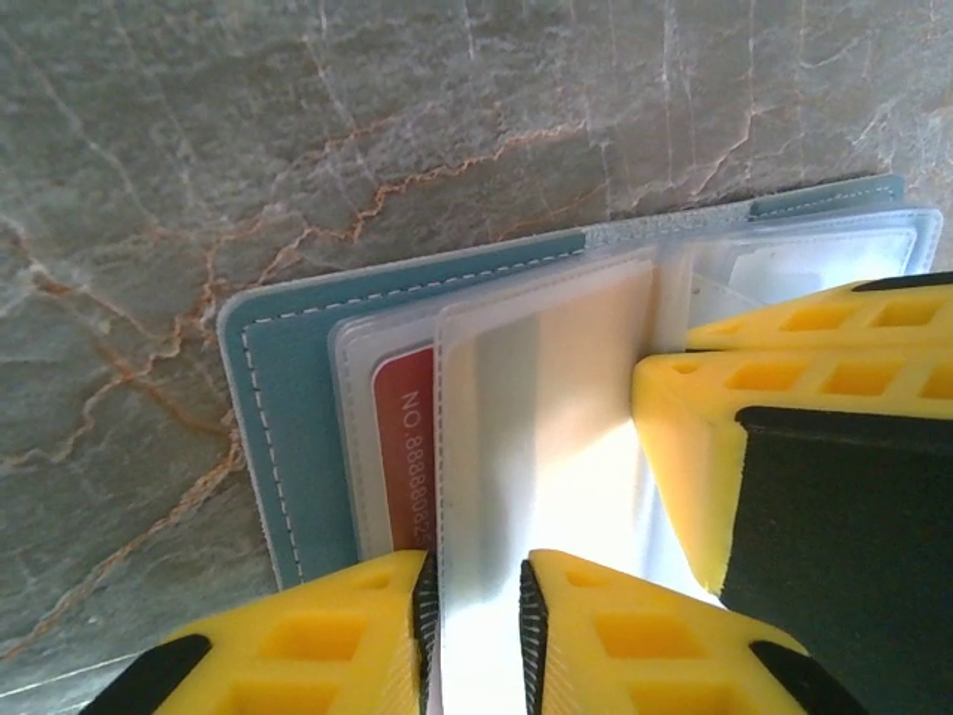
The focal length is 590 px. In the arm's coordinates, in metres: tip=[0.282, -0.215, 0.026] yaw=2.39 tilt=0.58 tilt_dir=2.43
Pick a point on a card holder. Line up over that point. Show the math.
Card holder: at (283, 402)
Going straight down, the gripper lands at: (460, 557)
Error right in the picture ≈ -0.022 m
Error up in the picture ≈ 0.032 m
Picture right, in the arm's axes = (cos(yaw), sin(yaw)) = (cos(2.39), sin(2.39)) = (-0.731, 0.683)
Picture up, in the arm's axes = (-sin(yaw), cos(yaw)) = (-0.683, -0.731)
Move = error right × picture right + error up × picture up = -0.022 × (-0.731, 0.683) + 0.032 × (-0.683, -0.731) = (-0.006, -0.038) m
Goal = tip + move = (0.282, -0.215) + (-0.006, -0.038) = (0.276, -0.253) m
Distance to move = √((-0.006)² + (-0.038)²) = 0.038 m
Lined up before moving (within 0.02 m)? 0.038 ≥ 0.02, so no
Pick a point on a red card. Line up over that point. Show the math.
Red card: at (402, 447)
Going straight down, the gripper lands at: (460, 557)
Error right in the picture ≈ -0.008 m
Error up in the picture ≈ 0.023 m
Picture right, in the arm's axes = (cos(yaw), sin(yaw)) = (cos(2.39), sin(2.39)) = (-0.731, 0.683)
Picture up, in the arm's axes = (-sin(yaw), cos(yaw)) = (-0.683, -0.731)
Move = error right × picture right + error up × picture up = -0.008 × (-0.731, 0.683) + 0.023 × (-0.683, -0.731) = (-0.010, -0.022) m
Goal = tip + move = (0.282, -0.215) + (-0.010, -0.022) = (0.272, -0.237) m
Distance to move = √((-0.010)² + (-0.022)²) = 0.024 m
Lined up before moving (within 0.02 m)? 0.024 ≥ 0.02, so no
